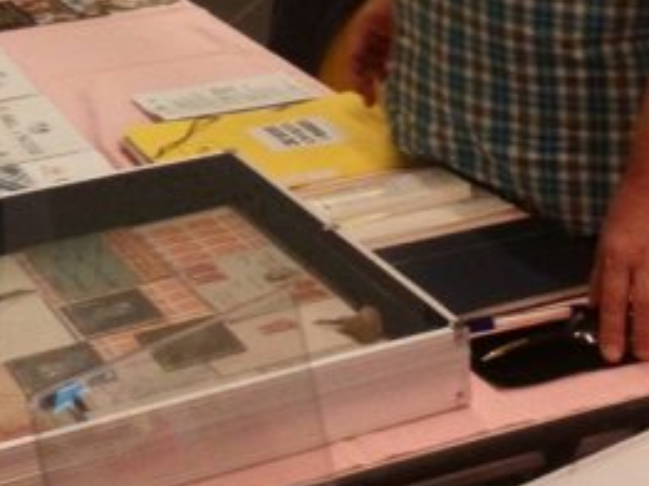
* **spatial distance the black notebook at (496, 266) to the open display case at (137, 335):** 41 centimetres
